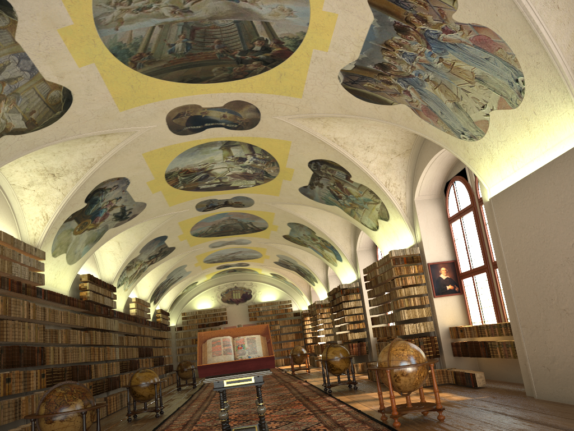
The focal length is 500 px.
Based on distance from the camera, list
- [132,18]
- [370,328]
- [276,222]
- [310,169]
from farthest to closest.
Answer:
[276,222] → [370,328] → [310,169] → [132,18]

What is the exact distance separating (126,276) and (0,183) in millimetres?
10764

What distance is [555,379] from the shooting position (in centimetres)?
876

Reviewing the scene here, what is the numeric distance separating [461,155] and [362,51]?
3.11 metres

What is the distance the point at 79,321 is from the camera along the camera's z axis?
15.9 m

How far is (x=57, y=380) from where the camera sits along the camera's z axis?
13447mm

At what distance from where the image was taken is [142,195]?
1669 centimetres

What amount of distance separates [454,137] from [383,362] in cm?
491

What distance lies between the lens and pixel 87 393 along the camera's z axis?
834 centimetres

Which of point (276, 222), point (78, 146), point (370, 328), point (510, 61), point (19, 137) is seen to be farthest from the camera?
point (276, 222)

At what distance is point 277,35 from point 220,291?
102 feet

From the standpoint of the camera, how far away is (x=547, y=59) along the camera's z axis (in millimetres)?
7403

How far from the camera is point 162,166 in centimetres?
1524

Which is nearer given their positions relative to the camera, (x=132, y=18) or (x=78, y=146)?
(x=132, y=18)

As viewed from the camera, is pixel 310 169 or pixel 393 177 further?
pixel 310 169

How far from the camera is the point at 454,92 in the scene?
30.8ft

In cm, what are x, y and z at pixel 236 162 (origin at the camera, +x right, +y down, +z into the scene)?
(-165, -205, 1616)

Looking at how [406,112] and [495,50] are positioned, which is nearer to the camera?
[495,50]

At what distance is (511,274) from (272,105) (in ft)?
22.0

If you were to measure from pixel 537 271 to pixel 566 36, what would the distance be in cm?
401

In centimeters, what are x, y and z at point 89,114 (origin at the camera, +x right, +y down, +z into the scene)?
(-435, -243, 1093)

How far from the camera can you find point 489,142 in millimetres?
9623

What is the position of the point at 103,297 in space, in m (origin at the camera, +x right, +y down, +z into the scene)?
(-7.01, 2.77, 19.05)
